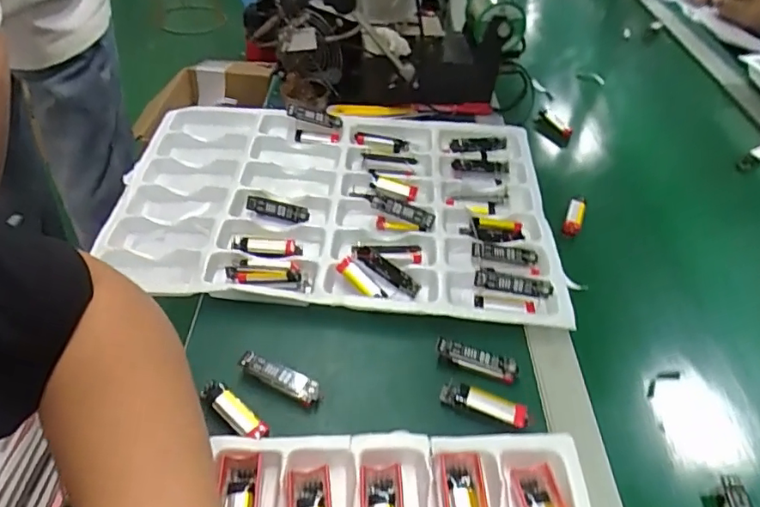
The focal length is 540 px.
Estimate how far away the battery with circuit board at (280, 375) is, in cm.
42.5
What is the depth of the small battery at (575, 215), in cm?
60.7
